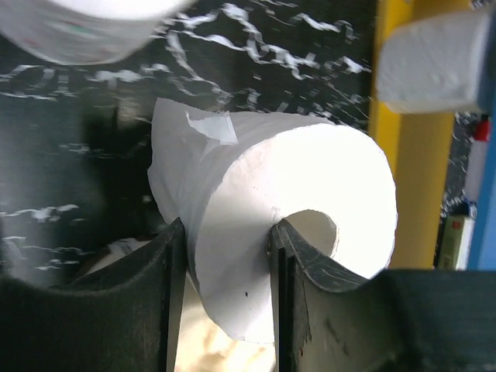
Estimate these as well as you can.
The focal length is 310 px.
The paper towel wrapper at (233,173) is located 3.9 cm from the end effector's fingertips.
